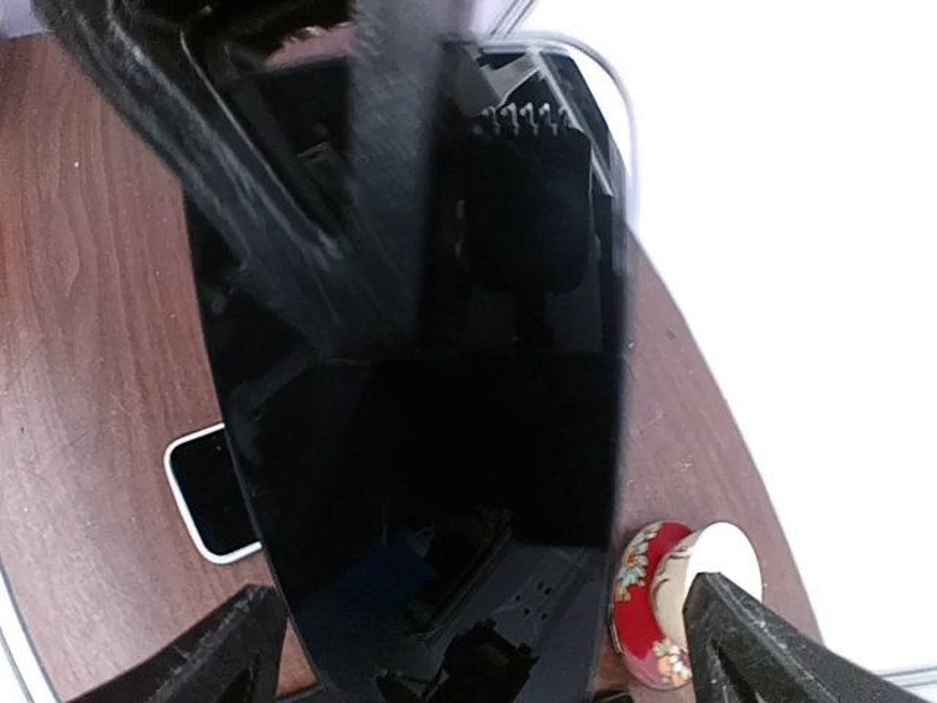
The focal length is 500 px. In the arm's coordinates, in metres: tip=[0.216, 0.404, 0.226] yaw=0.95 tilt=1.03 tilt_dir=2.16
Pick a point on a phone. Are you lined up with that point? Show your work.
Phone: at (199, 467)
Going straight down, the gripper lands at: (298, 601)
Offset right in the picture ≈ -0.067 m
Offset up in the picture ≈ 0.069 m
Picture right, in the arm's axes = (cos(yaw), sin(yaw)) = (cos(0.95), sin(0.95)) = (0.582, 0.813)
Picture up, in the arm's axes = (-sin(yaw), cos(yaw)) = (-0.813, 0.582)
Move = offset right · picture right + offset up · picture up = -0.067 · (0.582, 0.813) + 0.069 · (-0.813, 0.582) = (-0.095, -0.014) m
Goal = tip + move = (0.216, 0.404) + (-0.095, -0.014) = (0.121, 0.390) m
Length of the move = √((-0.095)² + (-0.014)²) = 0.096 m
Lined up (within 0.02 m)? 0.096 ≥ 0.02, so no
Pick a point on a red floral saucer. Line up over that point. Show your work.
Red floral saucer: at (655, 659)
Going straight down, the gripper lands at: (298, 601)
Offset right in the picture ≈ 0.294 m
Offset up in the picture ≈ -0.057 m
Picture right, in the arm's axes = (cos(yaw), sin(yaw)) = (cos(0.95), sin(0.95)) = (0.582, 0.813)
Picture up, in the arm's axes = (-sin(yaw), cos(yaw)) = (-0.813, 0.582)
Move = offset right · picture right + offset up · picture up = 0.294 · (0.582, 0.813) + (-0.057) · (-0.813, 0.582) = (0.217, 0.206) m
Goal = tip + move = (0.216, 0.404) + (0.217, 0.206) = (0.433, 0.610) m
Length of the move = √(0.217² + 0.206²) = 0.299 m
Lined up to begin with (within 0.02 m)? 0.299 ≥ 0.02, so no
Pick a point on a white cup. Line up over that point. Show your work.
White cup: at (718, 548)
Going straight down, the gripper lands at: (298, 601)
Offset right in the picture ≈ 0.322 m
Offset up in the picture ≈ 0.033 m
Picture right, in the arm's axes = (cos(yaw), sin(yaw)) = (cos(0.95), sin(0.95)) = (0.582, 0.813)
Picture up, in the arm's axes = (-sin(yaw), cos(yaw)) = (-0.813, 0.582)
Move = offset right · picture right + offset up · picture up = 0.322 · (0.582, 0.813) + 0.033 · (-0.813, 0.582) = (0.161, 0.281) m
Goal = tip + move = (0.216, 0.404) + (0.161, 0.281) = (0.377, 0.685) m
Length of the move = √(0.161² + 0.281²) = 0.324 m
Lined up to begin with (within 0.02 m)? 0.324 ≥ 0.02, so no
